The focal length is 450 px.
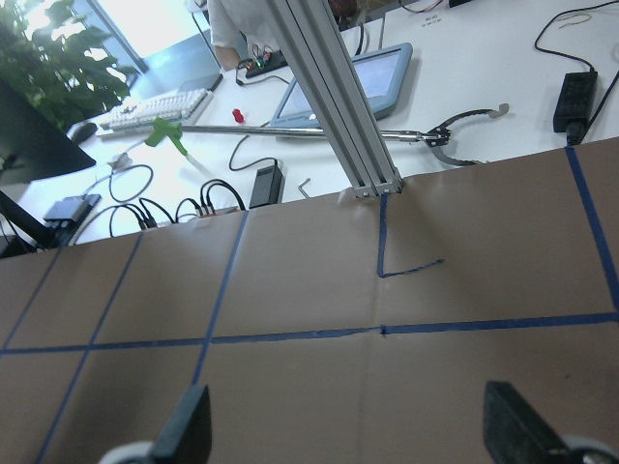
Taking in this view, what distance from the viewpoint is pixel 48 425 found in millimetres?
658

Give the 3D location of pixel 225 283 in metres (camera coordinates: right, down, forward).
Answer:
(-0.129, 0.078, 0.679)

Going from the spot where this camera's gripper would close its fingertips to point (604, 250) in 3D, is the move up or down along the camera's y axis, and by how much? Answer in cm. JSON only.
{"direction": "up", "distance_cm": 3.8}

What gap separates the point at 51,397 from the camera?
691 mm

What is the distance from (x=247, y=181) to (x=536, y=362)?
66.9cm

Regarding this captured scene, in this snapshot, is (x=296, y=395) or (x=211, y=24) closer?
(x=296, y=395)

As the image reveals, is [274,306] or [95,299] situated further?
[95,299]

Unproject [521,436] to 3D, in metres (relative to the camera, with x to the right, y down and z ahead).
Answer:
(0.055, 0.054, 0.118)

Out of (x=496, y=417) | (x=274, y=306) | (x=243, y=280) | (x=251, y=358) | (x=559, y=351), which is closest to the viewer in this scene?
(x=496, y=417)

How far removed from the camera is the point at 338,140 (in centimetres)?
57.8

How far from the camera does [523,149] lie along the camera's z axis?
0.692 meters

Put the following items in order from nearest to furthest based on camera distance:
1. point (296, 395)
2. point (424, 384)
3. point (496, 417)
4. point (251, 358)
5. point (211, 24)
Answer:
point (496, 417) → point (424, 384) → point (296, 395) → point (251, 358) → point (211, 24)

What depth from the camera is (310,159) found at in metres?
0.904

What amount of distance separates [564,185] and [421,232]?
0.576ft

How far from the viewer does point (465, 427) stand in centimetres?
42.0

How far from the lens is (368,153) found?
1.934 feet

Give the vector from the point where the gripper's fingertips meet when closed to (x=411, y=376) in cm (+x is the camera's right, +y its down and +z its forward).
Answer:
(9.3, 9.4, 31.2)

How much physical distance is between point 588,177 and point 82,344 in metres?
0.774

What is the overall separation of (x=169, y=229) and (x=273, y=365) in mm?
390

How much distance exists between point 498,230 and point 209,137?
0.808 meters

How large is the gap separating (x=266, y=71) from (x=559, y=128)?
796mm

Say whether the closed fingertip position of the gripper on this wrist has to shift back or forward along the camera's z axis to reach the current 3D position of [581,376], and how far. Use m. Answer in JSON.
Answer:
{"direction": "forward", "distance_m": 0.244}

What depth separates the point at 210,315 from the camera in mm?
653

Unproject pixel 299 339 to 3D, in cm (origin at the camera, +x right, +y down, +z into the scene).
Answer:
(-1.5, 13.4, 56.0)

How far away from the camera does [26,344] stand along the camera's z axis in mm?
808

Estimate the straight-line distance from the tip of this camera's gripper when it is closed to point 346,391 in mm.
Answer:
353

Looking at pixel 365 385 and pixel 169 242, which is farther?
pixel 169 242
